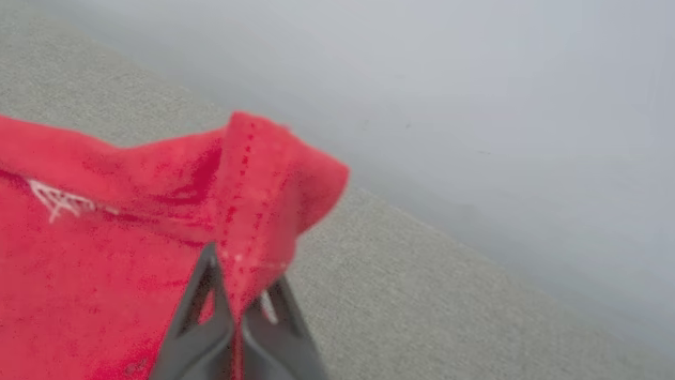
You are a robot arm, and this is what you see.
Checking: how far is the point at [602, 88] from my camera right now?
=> 0.427m.
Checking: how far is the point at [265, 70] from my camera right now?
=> 0.550m.
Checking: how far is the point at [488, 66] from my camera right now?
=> 0.453m.
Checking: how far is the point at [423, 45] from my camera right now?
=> 0.465m.
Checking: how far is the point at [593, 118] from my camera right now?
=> 0.444m.
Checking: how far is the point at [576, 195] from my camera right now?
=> 0.486m.
